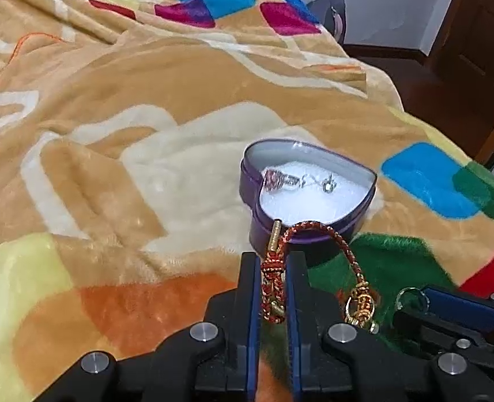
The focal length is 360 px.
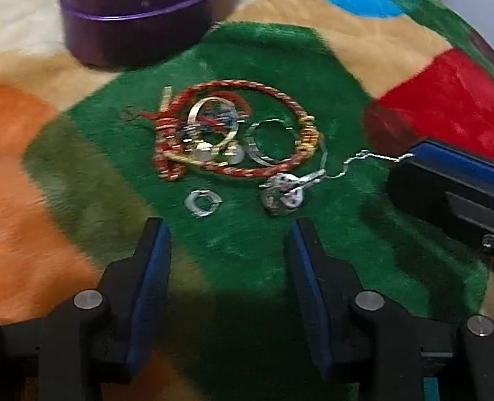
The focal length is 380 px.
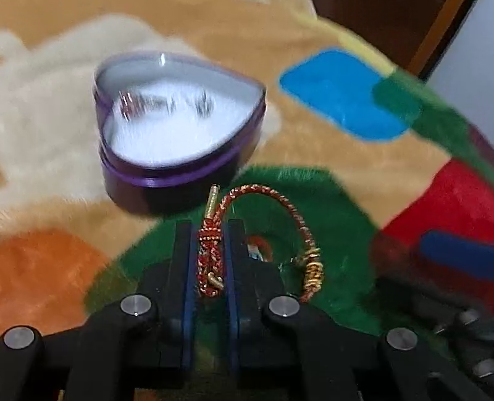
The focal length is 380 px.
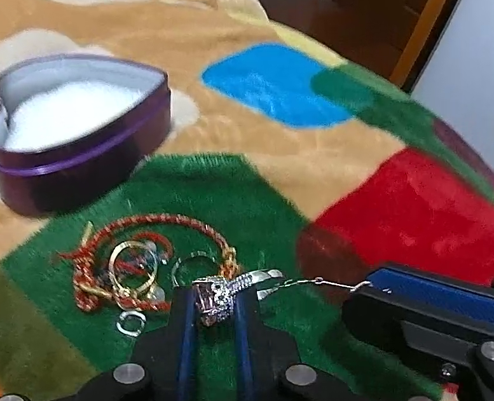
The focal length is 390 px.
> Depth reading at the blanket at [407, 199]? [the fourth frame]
20.5 centimetres
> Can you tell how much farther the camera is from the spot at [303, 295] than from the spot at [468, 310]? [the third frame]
3.2 centimetres
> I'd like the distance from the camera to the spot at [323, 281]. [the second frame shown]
9.2 centimetres
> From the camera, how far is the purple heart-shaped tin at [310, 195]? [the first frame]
25.0 centimetres
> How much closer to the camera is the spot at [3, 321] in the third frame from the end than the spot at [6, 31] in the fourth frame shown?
15.9 centimetres
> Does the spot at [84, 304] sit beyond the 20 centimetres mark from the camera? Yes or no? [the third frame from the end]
no
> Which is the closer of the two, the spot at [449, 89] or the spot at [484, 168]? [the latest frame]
the spot at [484, 168]
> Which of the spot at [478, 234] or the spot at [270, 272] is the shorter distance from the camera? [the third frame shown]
the spot at [270, 272]
